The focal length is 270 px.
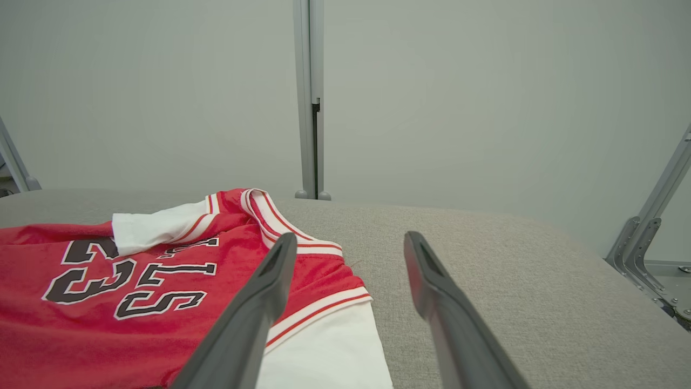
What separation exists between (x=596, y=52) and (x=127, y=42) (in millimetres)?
1154

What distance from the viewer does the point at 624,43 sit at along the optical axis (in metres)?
0.572

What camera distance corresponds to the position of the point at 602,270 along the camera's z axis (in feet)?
1.109

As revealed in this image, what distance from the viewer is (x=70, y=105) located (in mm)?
737

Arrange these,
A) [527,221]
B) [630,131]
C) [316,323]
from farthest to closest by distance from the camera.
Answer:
[630,131]
[527,221]
[316,323]

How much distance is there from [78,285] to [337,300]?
243 mm

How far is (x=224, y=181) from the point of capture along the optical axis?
0.814 m

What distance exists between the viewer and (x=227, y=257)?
28.2cm

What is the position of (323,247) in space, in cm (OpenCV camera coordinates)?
(-2.5, 3.4, 28.7)

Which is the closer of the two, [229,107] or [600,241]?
[229,107]

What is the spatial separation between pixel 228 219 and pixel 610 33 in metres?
0.896

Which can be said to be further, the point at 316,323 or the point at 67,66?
the point at 67,66

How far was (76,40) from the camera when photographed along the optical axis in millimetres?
655

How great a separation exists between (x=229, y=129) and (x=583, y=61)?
0.909 m

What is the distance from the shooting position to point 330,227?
378 millimetres

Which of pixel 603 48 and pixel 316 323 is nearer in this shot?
pixel 316 323

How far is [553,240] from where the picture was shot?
1.289ft

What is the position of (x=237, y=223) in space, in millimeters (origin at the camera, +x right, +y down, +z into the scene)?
(-135, 9, 328)

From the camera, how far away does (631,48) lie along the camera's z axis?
0.575 meters

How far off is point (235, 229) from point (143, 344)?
14.7 centimetres

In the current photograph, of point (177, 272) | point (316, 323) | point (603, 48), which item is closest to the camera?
point (316, 323)

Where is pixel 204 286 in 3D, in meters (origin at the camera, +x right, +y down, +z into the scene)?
(-0.134, 0.066, 0.249)

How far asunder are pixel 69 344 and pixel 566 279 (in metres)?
0.476
